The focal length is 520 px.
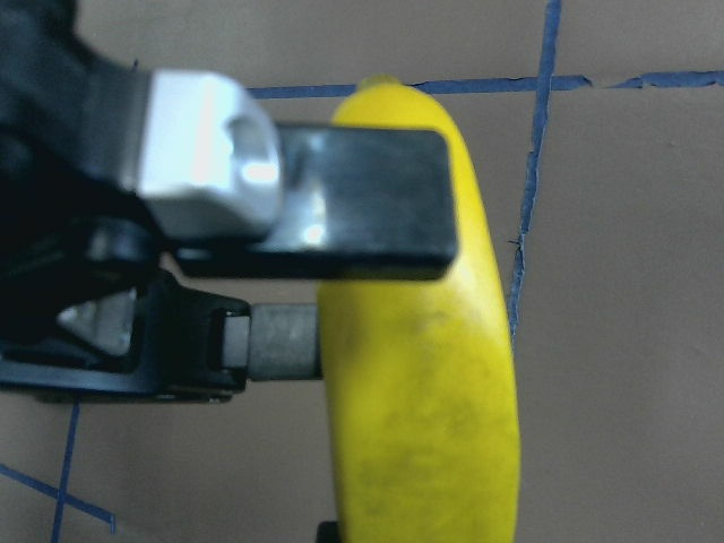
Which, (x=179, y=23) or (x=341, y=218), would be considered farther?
(x=179, y=23)

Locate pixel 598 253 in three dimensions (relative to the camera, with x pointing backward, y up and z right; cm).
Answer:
(-33.3, 1.0, 15.0)

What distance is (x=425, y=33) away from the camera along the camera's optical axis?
1.300 ft

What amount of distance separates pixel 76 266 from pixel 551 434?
331 mm

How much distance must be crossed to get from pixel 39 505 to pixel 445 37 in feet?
1.889

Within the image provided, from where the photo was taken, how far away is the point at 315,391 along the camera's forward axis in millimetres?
408

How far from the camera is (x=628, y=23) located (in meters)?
0.338

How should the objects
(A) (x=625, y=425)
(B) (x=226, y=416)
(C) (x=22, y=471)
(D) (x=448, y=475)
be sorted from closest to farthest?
1. (D) (x=448, y=475)
2. (A) (x=625, y=425)
3. (B) (x=226, y=416)
4. (C) (x=22, y=471)

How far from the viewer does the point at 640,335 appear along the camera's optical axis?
0.319 meters

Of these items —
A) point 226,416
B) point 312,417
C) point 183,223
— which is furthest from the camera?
point 226,416

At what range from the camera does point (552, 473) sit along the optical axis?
332 mm

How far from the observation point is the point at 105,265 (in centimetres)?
6.1

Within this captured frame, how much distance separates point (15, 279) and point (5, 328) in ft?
0.076

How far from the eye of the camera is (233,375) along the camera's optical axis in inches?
5.63

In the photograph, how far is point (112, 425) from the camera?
0.491 m

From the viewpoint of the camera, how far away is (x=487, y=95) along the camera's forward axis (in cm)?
37.2

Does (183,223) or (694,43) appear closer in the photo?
(183,223)

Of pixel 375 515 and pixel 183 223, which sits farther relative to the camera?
pixel 375 515

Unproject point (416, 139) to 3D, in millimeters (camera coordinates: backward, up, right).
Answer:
(-77, 19, 8)

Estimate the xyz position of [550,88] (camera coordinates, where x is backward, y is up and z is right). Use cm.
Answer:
(-35.5, 12.3, 12.7)

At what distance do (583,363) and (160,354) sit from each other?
0.916 ft

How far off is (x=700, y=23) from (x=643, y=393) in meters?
0.230

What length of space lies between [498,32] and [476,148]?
85mm
